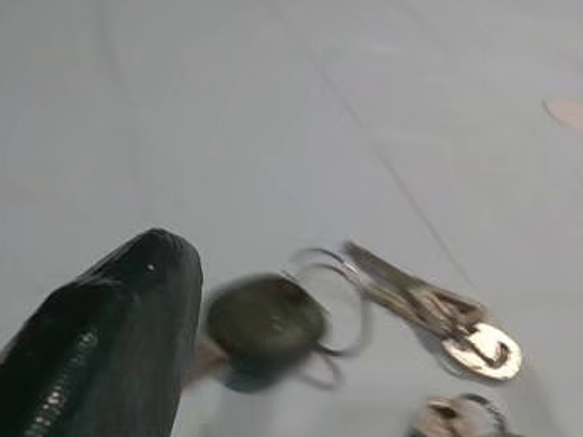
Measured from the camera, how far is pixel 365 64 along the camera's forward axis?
40.9 cm

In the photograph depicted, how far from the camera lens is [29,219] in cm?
23.8

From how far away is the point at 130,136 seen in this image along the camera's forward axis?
0.29 metres

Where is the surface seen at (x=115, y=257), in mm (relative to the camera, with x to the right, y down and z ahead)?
(-21, 5, 87)

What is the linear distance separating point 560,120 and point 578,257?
0.15 m

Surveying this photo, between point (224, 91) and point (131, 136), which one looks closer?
point (131, 136)

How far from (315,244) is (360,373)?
0.06 metres

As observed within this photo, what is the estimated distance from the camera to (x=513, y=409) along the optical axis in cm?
20.5

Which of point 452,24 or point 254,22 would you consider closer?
point 254,22

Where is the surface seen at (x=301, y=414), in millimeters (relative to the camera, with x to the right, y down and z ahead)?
(3, 55, 193)

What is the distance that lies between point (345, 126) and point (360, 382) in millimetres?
164

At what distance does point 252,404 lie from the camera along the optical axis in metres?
0.19

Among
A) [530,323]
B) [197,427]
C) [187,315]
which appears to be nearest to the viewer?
[187,315]

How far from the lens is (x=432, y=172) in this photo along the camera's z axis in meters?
0.32

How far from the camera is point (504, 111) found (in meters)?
0.40

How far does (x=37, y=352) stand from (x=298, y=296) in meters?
0.15

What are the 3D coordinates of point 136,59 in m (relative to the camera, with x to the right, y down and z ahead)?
(-0.075, -0.079, 0.350)

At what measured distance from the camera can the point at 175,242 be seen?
0.10m

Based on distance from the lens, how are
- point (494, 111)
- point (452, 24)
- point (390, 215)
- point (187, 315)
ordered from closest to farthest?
point (187, 315), point (390, 215), point (494, 111), point (452, 24)

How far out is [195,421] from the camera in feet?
0.61

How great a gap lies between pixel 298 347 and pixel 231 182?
96mm

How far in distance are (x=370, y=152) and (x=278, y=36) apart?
0.425 feet

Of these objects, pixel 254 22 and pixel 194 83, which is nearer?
pixel 194 83
